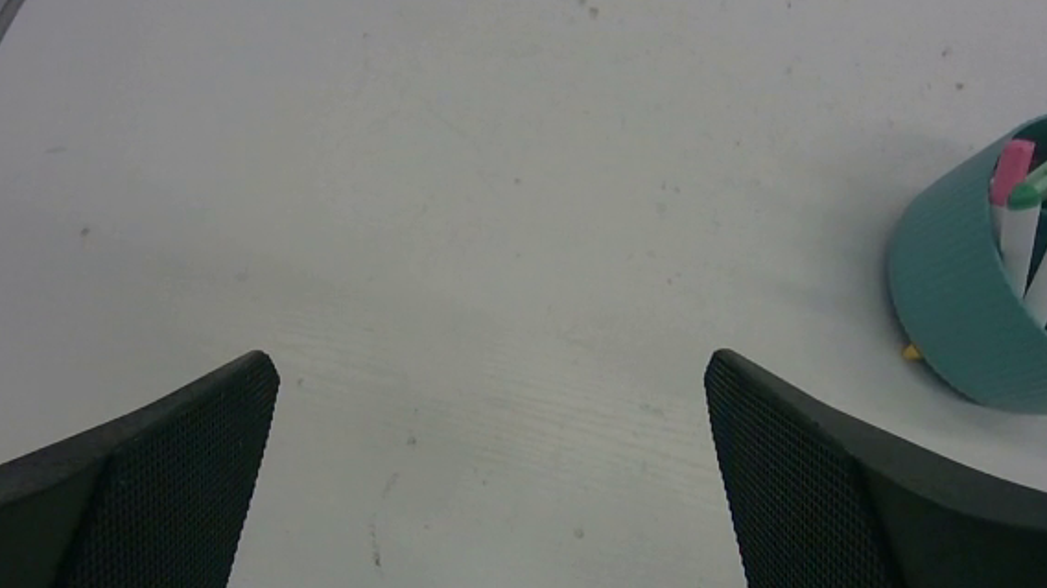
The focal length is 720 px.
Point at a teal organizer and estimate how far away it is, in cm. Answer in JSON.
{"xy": [959, 308], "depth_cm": 35.8}
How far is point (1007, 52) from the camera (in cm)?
50.9
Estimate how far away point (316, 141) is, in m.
0.389
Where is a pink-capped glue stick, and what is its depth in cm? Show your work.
Location: (1016, 157)
Endpoints: (991, 221), (1023, 140)
Size in pixels = √((1023 - 991)² + (221 - 140)²) = 87 px
Real size ≈ 3.9 cm
Distance from the camera = focal length · real size / size in pixels = 720 · 3.9 / 87 = 32.3 cm
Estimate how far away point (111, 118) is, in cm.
37.3
